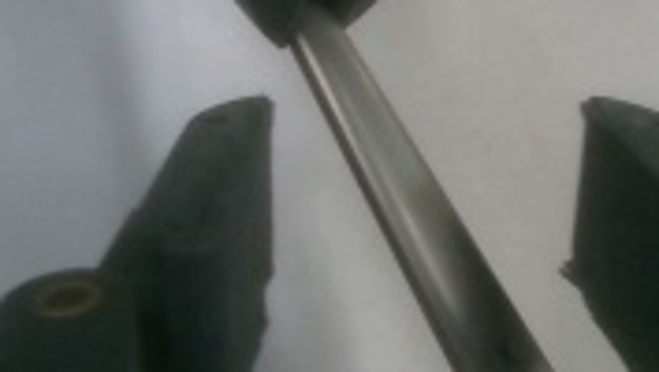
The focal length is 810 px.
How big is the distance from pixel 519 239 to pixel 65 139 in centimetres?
9.0

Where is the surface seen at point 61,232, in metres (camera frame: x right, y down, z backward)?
(-0.044, 0.007, -0.134)

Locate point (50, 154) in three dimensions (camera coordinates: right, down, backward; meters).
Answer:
(-0.047, -0.006, -0.137)

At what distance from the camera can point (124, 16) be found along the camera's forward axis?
14.8 centimetres

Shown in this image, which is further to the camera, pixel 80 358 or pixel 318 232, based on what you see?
pixel 318 232

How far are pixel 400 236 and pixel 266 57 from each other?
0.070m

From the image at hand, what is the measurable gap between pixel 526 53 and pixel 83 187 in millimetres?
100

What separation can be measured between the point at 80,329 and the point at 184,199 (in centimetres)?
1.7

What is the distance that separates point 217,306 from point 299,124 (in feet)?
0.295

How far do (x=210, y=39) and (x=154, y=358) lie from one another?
0.097 meters

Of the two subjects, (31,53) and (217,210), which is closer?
(217,210)

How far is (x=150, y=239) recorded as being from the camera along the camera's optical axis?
69 millimetres

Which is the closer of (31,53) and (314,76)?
(314,76)

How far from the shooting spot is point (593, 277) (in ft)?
0.299

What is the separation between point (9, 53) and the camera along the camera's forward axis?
0.456 feet

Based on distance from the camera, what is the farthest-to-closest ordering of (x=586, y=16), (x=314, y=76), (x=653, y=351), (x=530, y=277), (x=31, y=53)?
(x=586, y=16), (x=530, y=277), (x=31, y=53), (x=314, y=76), (x=653, y=351)

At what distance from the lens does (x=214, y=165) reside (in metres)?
0.081

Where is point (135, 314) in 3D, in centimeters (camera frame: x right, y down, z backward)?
(-1.5, 1.0, -6.4)

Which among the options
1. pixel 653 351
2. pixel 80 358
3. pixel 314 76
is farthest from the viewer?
pixel 314 76

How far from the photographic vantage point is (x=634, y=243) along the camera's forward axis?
81 millimetres

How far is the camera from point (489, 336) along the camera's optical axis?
0.090 metres

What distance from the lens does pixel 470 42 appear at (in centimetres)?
17.5

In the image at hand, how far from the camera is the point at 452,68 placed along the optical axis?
17.1 centimetres
